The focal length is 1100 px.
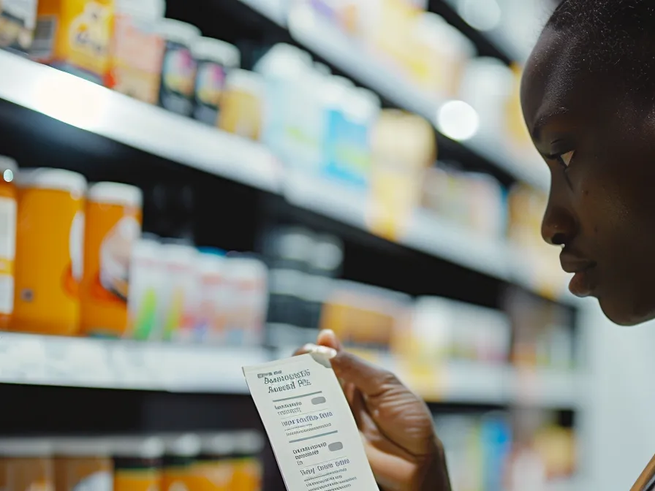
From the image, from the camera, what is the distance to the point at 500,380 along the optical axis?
123 inches

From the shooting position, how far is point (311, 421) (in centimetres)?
114

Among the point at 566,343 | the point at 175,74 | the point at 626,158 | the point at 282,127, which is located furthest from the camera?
the point at 566,343

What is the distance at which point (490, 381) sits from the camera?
3039 millimetres

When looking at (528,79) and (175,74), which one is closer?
(528,79)

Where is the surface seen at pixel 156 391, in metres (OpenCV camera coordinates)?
(-0.29, 0.25, 1.91)

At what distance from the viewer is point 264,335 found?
199cm

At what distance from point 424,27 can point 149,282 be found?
1441 mm

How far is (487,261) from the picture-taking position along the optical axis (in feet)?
10.3

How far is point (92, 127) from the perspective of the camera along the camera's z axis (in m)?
1.49

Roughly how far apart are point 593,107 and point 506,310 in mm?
2595

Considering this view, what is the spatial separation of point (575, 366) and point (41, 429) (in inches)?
98.5

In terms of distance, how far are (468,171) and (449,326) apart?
72 centimetres

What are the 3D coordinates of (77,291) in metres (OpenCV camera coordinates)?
(-0.34, 0.06, 1.52)

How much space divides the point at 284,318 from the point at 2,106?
2.57 feet

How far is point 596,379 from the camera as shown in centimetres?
392

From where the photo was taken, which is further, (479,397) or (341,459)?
(479,397)

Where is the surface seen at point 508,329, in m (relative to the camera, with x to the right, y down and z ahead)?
(0.56, 0.26, 3.39)

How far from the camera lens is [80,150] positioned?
176cm

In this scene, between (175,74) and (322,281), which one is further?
(322,281)

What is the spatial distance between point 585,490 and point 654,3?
3241 millimetres

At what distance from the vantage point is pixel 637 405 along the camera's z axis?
152 inches

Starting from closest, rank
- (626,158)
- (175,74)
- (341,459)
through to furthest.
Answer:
1. (626,158)
2. (341,459)
3. (175,74)
